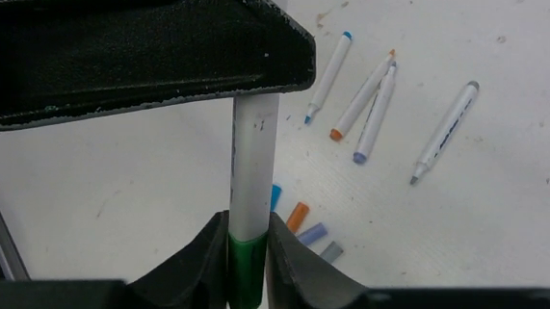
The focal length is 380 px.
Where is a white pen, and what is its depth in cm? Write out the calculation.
Pixel: (452, 119)
Edges: (410, 184), (476, 82)
Span in pixels = sqrt((476 - 410)^2 + (184 - 82)^2) = 121 px
True span ≈ 11.1 cm
Distance from the camera = focal length * true span / span in pixels = 380 * 11.1 / 121 = 34.9 cm
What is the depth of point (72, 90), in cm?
8.2
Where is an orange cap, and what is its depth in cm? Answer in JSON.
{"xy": [298, 218], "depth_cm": 35.8}
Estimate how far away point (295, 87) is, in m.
0.089
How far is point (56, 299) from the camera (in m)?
0.033
